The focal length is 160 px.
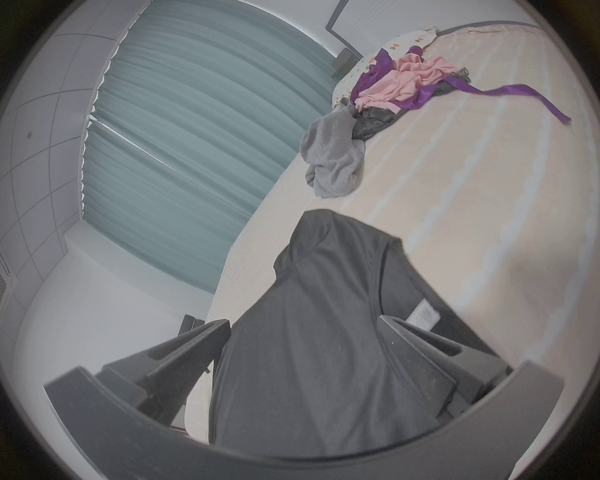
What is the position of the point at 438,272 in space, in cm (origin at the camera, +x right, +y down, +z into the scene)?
(12.8, 3.0, 11.9)

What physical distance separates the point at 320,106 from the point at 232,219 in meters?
1.496

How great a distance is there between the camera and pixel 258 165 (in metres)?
1.468

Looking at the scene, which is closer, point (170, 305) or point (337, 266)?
point (337, 266)

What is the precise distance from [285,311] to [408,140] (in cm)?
37.3

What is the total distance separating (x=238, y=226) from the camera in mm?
1842

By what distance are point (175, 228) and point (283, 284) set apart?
2.161 m

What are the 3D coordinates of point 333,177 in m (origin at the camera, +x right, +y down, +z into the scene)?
(0.063, -0.116, 0.285)

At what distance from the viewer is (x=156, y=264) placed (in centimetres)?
191.7

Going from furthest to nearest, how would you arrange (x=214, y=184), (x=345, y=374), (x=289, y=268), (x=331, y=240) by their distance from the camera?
(x=214, y=184)
(x=289, y=268)
(x=331, y=240)
(x=345, y=374)

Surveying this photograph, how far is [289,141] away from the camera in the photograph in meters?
1.372

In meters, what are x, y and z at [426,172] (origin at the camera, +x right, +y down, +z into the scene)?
(0.169, -0.089, 0.171)

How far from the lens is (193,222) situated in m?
1.775

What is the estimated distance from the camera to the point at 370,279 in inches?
6.77

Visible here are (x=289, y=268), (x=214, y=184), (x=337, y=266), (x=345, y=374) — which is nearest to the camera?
(x=345, y=374)

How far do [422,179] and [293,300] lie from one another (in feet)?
0.884

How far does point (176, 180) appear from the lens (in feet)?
4.750

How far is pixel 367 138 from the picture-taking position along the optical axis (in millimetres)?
342

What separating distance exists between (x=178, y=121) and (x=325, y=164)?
1741 mm

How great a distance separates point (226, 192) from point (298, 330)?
5.574 ft

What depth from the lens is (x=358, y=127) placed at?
336mm

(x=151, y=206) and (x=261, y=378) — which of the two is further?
(x=151, y=206)

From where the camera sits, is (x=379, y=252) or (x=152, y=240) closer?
(x=379, y=252)
